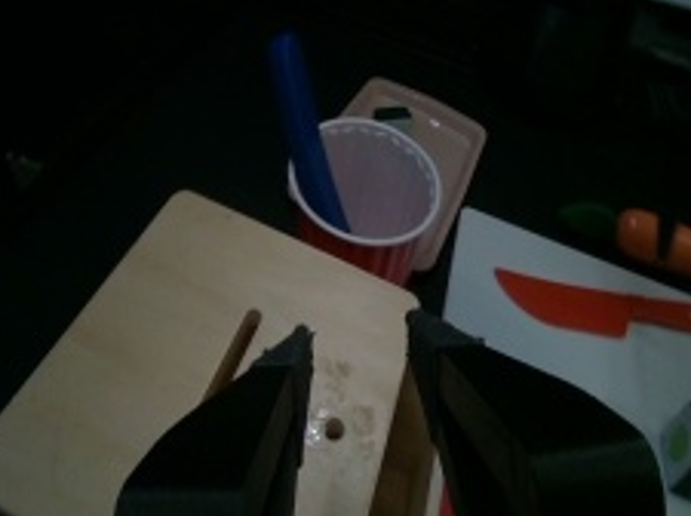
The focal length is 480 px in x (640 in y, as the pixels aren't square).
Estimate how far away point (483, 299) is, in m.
0.396
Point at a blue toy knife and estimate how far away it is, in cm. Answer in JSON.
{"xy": [302, 112], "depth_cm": 28.5}
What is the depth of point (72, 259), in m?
0.367
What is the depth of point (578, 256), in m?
0.441
